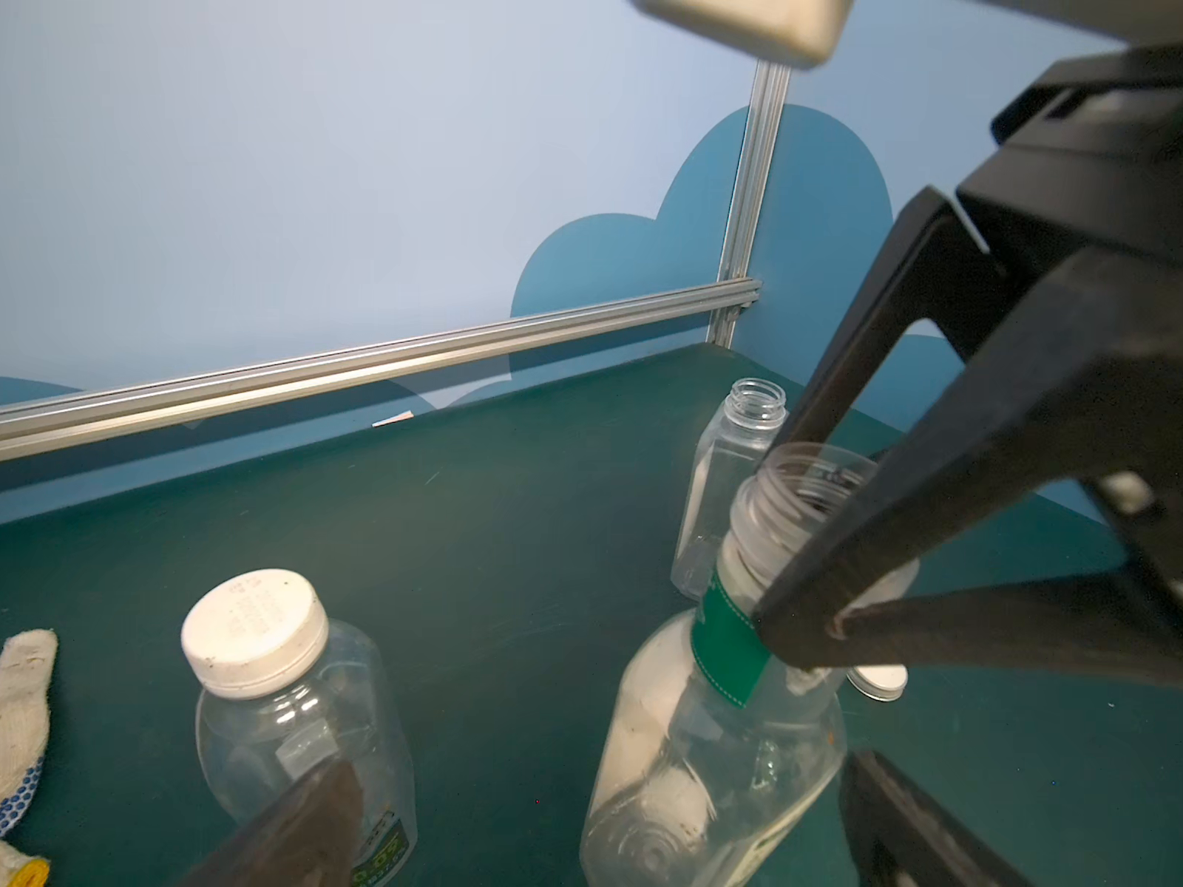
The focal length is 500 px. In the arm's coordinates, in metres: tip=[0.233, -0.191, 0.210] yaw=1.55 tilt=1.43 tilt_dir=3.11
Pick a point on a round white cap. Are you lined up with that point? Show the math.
Round white cap: at (258, 623)
Going straight down, the gripper lands: below the image
Gap right in the image ≈ -0.102 m
Gap up in the image ≈ 0.051 m
Image right, in the arm's axes = (cos(yaw), sin(yaw)) = (cos(1.55), sin(1.55)) = (0.021, 1.000)
Image up, in the arm's axes = (-sin(yaw), cos(yaw)) = (-1.000, 0.021)
Move = gap right × image right + gap up × image up = -0.102 × (0.021, 1.000) + 0.051 × (-1.000, 0.021) = (-0.053, -0.101) m
New position = tip + move = (0.233, -0.191) + (-0.053, -0.101) = (0.180, -0.292) m
Distance to move = √((-0.053)² + (-0.101)²) = 0.114 m
Lined up (within 0.02 m)? 0.114 ≥ 0.02, so no
